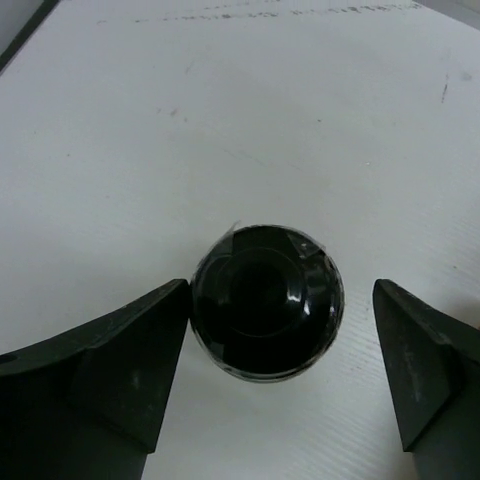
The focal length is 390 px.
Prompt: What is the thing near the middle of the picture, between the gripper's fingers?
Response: It is a shiny, dark, round object, though exactly what it is isn't clear from this view.

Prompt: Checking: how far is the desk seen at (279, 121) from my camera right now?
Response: 27.8 cm

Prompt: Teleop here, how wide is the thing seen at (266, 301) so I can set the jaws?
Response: 5.7 cm

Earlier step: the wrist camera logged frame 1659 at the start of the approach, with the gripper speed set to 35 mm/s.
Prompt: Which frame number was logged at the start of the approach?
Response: Frame 1659

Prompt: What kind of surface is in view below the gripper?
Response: A scuffed white flat surface

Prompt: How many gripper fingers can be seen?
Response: Two

